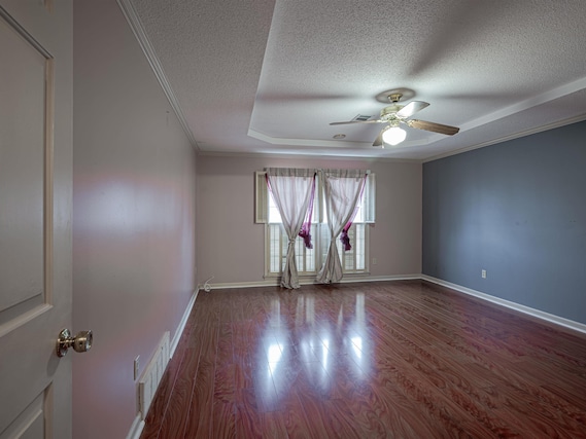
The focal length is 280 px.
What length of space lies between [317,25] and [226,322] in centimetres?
293

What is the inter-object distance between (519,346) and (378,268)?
2.68 meters

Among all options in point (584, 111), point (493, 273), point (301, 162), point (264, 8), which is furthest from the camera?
point (301, 162)

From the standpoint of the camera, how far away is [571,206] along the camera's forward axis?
3159 mm

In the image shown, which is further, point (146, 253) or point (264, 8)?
point (146, 253)

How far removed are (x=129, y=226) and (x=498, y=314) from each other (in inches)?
164

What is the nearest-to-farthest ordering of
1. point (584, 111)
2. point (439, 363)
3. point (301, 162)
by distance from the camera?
point (439, 363)
point (584, 111)
point (301, 162)

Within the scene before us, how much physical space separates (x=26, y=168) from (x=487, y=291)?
4.99 metres

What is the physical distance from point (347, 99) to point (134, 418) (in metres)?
2.95

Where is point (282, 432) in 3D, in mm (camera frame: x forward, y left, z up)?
(1605, 61, -1211)

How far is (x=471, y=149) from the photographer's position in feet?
14.3

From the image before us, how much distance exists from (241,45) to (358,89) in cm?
128

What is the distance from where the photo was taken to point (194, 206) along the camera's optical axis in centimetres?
411

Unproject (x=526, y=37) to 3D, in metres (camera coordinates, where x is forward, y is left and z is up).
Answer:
(1.84, -1.50, 1.17)

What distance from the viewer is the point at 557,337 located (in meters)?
2.89

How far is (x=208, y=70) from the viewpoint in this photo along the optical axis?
6.40 ft

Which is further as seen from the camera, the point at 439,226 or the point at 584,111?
the point at 439,226

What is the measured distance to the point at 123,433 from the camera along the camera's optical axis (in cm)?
136

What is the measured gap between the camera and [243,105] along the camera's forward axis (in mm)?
2562

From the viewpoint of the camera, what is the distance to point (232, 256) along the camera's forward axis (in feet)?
15.3

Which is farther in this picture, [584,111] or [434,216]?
[434,216]

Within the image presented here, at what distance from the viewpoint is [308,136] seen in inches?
162

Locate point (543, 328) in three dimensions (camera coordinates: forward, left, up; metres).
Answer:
(3.11, -2.71, -1.18)
